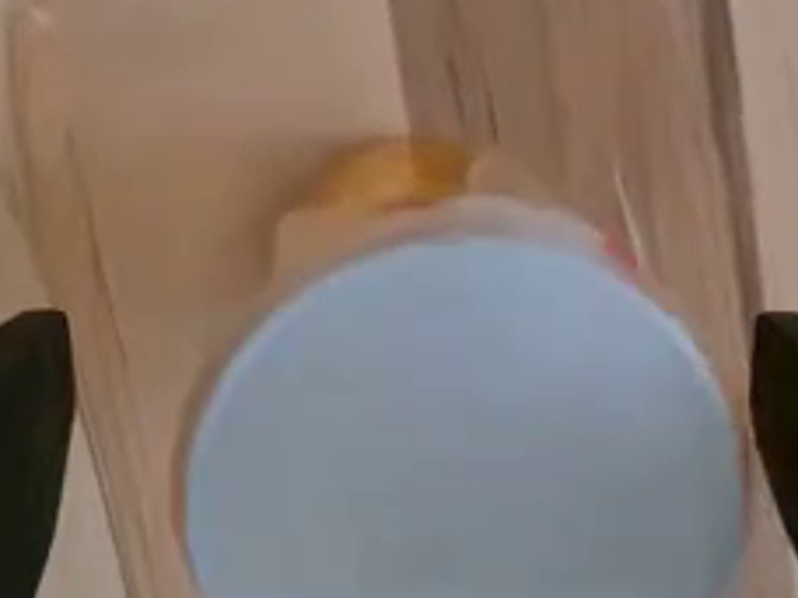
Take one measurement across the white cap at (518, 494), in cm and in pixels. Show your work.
Real size ≈ 4.5 cm
Opposite edges: (187, 494), (743, 494)
Size in pixels = 743 - 187 = 556 px
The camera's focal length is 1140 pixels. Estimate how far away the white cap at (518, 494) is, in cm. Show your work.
Distance = focal length × real size / size in pixels = 1140 × 4.5 / 556 = 9.2 cm
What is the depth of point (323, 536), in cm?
9.3
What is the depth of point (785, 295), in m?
0.156
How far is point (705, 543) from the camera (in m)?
0.092
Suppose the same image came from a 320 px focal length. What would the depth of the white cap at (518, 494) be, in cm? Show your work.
Distance = focal length × real size / size in pixels = 320 × 4.5 / 556 = 2.6 cm
